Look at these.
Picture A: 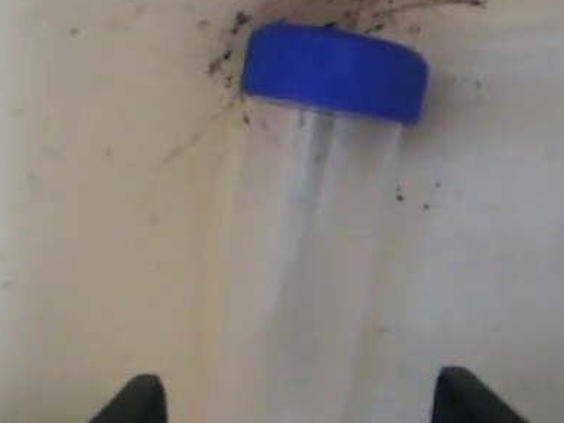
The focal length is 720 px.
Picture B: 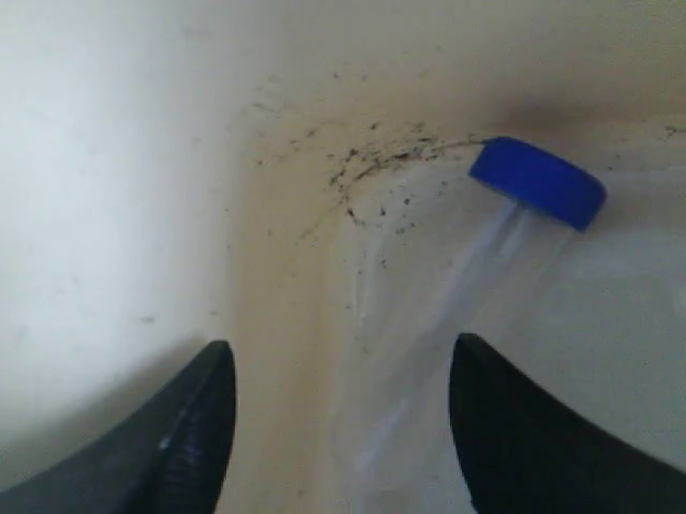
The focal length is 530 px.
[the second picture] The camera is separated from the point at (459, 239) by 16.8 cm.
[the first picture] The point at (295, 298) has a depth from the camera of 15.5 cm.
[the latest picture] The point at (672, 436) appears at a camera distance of 14.1 cm.
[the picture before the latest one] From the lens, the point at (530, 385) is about 14.0 cm away.
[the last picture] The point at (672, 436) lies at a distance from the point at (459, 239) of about 7.7 cm.
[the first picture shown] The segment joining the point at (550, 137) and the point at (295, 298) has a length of 6.1 cm.
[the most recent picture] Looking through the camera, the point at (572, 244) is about 15.6 cm away.
